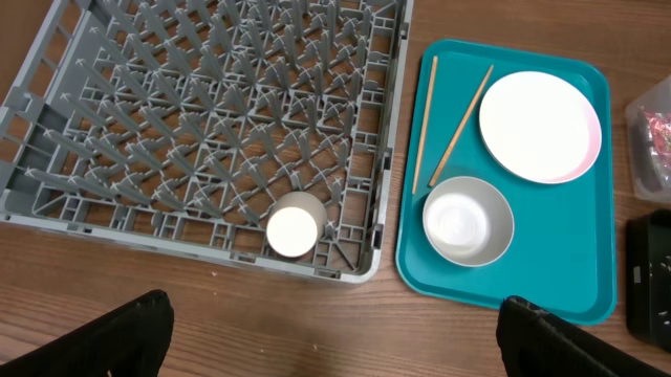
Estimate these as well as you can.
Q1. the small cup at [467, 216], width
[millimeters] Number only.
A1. 115

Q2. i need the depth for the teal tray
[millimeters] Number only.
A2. 478

